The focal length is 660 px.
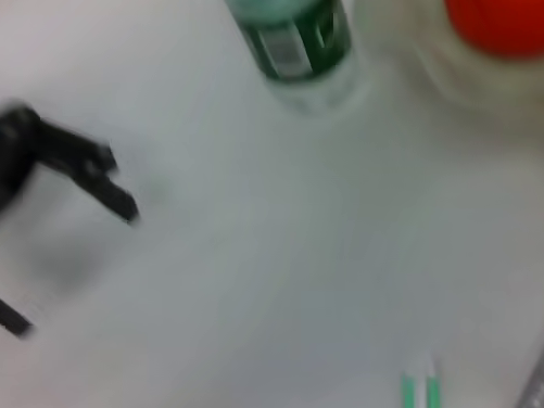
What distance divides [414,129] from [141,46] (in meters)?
0.197

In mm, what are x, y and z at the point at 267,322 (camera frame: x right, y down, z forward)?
(-2, 59, 327)

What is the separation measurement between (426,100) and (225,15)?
6.04 inches

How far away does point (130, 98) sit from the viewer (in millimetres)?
425

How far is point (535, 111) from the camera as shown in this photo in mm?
340

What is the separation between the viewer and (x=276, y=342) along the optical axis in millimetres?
321

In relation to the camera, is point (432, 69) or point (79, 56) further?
point (79, 56)

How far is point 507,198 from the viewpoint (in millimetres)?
322

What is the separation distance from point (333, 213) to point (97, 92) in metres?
0.188

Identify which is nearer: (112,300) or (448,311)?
(448,311)

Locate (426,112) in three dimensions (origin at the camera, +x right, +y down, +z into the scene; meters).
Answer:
(0.085, -0.051, 0.359)

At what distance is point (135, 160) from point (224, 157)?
57mm

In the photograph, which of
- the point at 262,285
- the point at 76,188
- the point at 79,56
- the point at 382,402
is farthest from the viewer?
the point at 79,56

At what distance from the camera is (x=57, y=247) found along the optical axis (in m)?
0.385

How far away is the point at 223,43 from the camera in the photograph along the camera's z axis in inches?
16.75

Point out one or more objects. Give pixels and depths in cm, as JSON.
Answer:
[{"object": "bottle", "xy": [289, 20], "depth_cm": 32.8}]

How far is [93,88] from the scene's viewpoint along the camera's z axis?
17.27 inches

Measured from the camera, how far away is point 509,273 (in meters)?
0.304
